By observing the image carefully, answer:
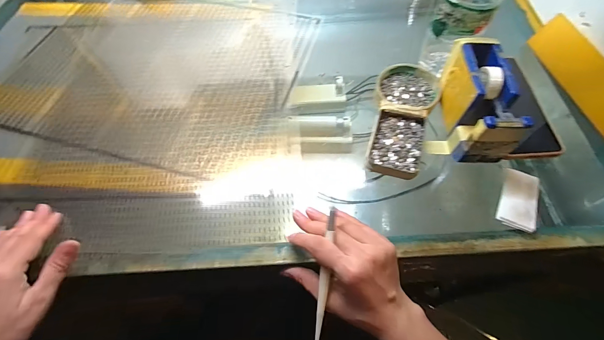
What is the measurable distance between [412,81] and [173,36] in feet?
1.30

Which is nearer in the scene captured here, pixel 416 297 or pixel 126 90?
pixel 126 90

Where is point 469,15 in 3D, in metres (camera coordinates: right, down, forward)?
(0.191, -0.176, 0.340)

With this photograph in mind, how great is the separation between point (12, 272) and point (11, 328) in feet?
0.16

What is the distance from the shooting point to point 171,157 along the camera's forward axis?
0.39 m

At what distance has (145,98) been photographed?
1.442 feet

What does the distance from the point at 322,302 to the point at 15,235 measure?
0.33m

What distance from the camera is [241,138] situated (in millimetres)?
393

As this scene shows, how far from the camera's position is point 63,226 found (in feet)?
1.12

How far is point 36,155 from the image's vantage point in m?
0.40

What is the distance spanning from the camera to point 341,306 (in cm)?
28.7

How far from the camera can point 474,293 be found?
0.98m

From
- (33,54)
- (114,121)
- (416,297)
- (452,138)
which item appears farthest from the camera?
(416,297)

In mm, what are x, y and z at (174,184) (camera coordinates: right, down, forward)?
(-155, 18, 365)

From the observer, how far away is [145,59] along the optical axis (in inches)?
19.03

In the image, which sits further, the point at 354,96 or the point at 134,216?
the point at 354,96

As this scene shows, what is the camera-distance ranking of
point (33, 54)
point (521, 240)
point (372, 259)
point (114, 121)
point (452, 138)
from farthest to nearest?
point (33, 54) > point (114, 121) > point (452, 138) > point (521, 240) > point (372, 259)

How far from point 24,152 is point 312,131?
41.7 cm

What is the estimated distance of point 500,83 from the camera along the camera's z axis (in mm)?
322

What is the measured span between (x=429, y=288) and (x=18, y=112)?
110.1cm

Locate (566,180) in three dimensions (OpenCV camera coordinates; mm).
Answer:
(470, 18, 530)

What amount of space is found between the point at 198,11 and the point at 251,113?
10.61 inches

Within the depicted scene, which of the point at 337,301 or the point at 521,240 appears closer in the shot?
the point at 337,301
